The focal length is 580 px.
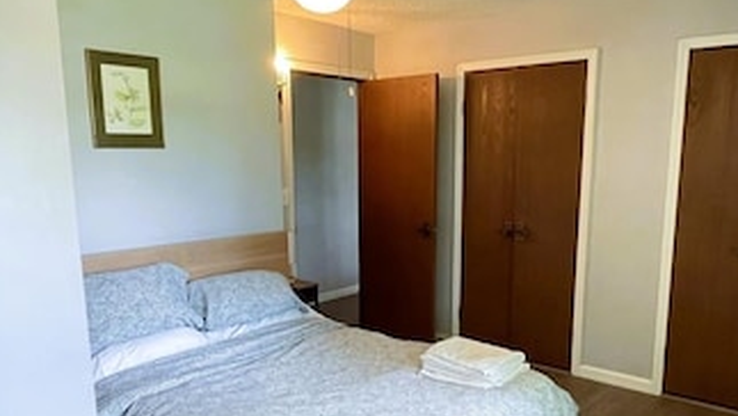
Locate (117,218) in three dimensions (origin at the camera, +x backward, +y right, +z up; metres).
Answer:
(-3.06, -1.23, -0.06)

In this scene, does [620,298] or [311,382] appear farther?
[620,298]

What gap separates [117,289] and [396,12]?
249cm

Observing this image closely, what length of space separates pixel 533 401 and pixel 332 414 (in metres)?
0.80

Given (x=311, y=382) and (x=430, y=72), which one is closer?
(x=311, y=382)

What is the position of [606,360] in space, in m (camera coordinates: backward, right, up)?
(-3.56, 1.55, -0.99)

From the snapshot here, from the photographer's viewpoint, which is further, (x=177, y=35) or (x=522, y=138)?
(x=522, y=138)

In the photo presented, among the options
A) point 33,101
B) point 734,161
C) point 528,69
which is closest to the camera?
point 33,101

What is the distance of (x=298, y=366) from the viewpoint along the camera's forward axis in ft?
8.24

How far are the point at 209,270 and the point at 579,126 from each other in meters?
2.39

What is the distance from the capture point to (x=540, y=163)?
3.77m

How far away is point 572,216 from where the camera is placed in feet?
11.9

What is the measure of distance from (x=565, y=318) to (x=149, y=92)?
110 inches

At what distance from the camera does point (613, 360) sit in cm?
353

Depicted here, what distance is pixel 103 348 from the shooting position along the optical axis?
2548mm

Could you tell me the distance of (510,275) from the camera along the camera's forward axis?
3.98 metres

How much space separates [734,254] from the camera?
3024 mm

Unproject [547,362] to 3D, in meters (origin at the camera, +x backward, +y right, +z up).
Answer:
(-3.84, 1.24, -1.07)

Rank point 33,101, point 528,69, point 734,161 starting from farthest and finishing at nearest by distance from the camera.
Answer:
point 528,69
point 734,161
point 33,101

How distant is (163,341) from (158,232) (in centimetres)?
72

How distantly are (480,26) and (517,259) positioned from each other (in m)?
1.61

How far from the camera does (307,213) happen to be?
5.55 meters

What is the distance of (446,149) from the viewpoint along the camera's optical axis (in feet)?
14.0
